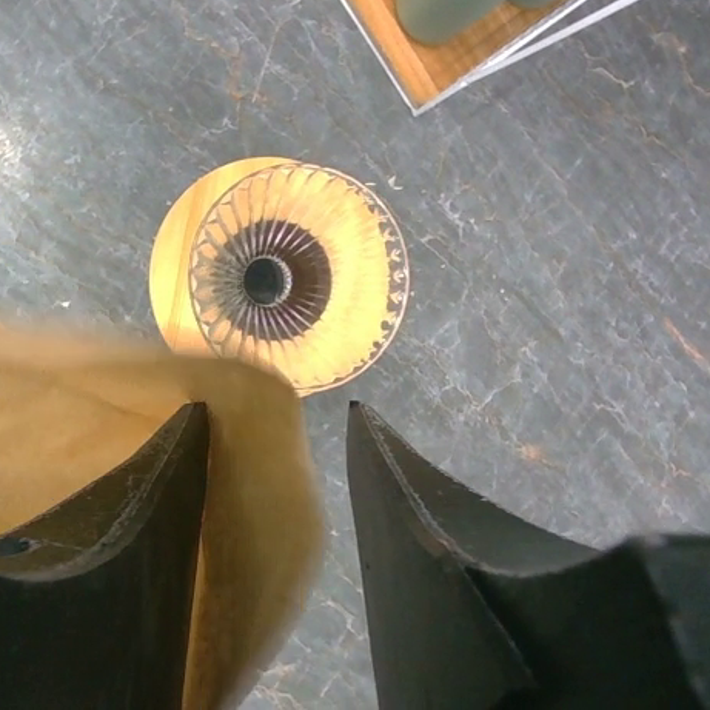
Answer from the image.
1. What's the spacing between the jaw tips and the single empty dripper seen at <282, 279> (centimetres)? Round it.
About 21 centimetres straight-line.
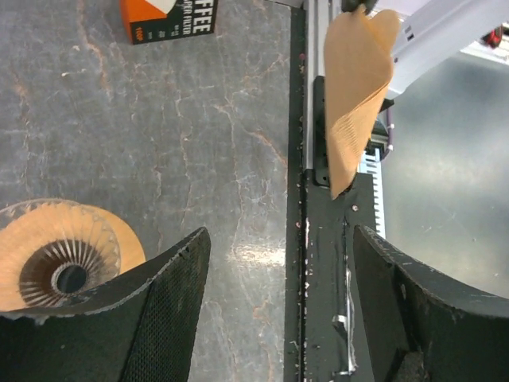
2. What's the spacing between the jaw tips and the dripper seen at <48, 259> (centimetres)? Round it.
About 23 centimetres straight-line.
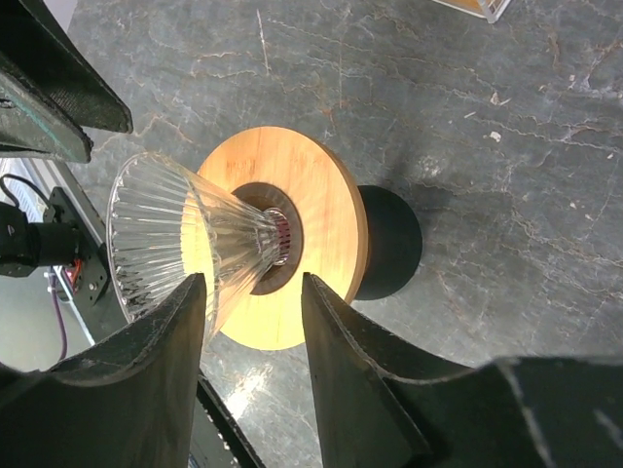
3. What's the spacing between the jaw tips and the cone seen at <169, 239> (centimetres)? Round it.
About 7 centimetres straight-line.
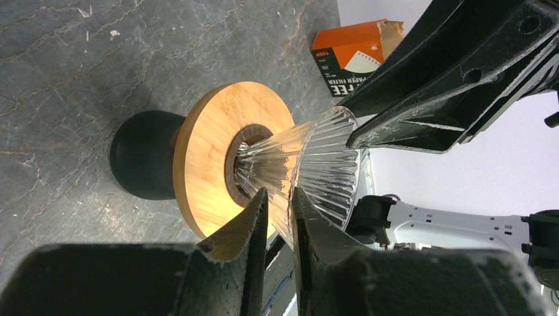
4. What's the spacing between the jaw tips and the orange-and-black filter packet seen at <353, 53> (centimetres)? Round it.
About 43 centimetres straight-line.
